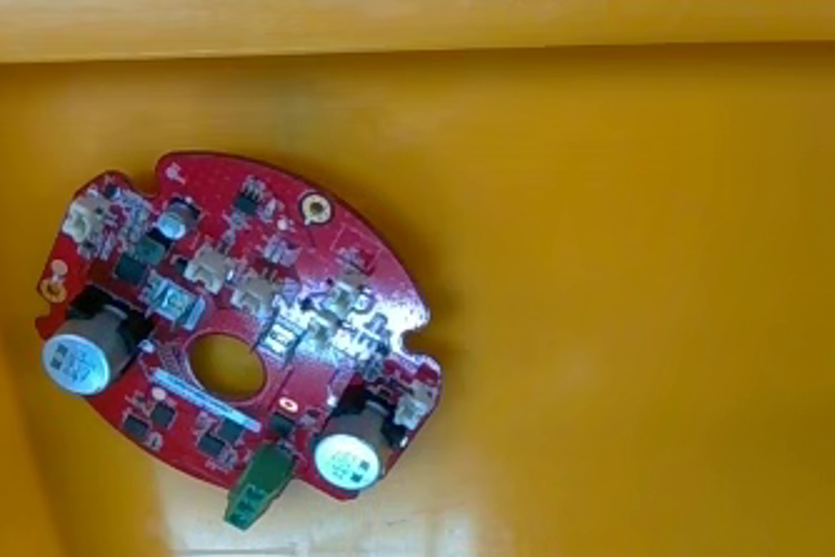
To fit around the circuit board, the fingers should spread 9.1 cm.
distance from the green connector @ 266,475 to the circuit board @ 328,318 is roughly 4.6 cm
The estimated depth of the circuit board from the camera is 21.6 cm.
